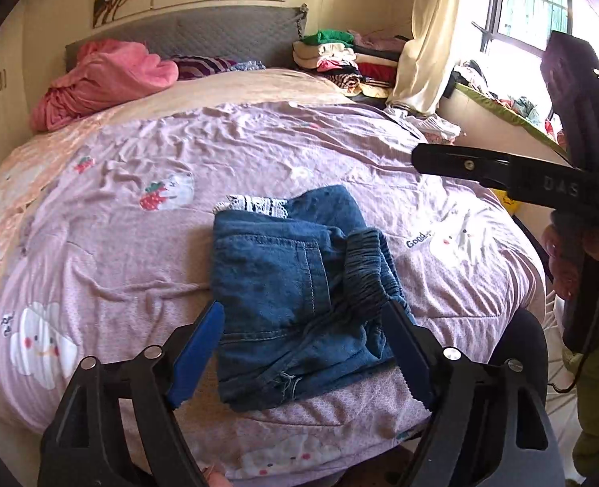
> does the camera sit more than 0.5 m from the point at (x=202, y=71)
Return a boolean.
true
